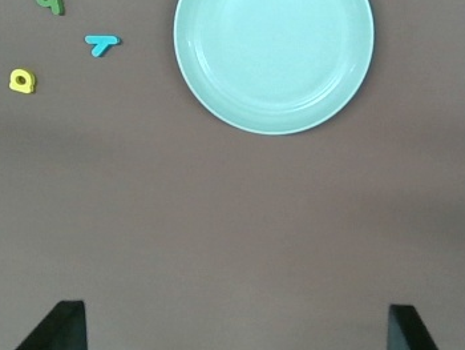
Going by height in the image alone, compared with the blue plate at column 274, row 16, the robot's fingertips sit lower.
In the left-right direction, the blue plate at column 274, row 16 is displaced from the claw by 1.3 cm right.
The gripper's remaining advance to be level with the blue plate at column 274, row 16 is 37.9 cm.
